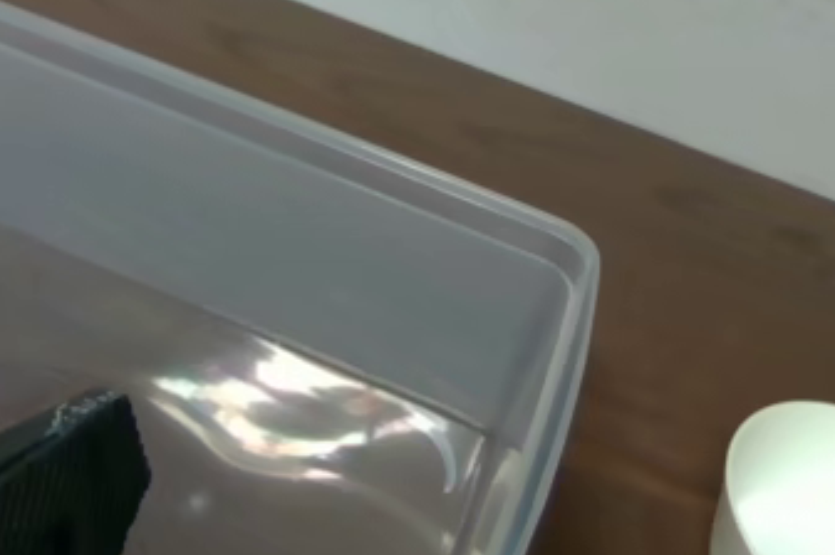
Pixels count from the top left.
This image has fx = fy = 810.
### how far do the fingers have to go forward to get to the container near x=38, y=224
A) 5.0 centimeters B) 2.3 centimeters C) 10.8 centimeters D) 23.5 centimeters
D)

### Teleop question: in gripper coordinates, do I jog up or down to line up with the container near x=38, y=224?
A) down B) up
A)

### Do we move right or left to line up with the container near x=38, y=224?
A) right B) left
B)

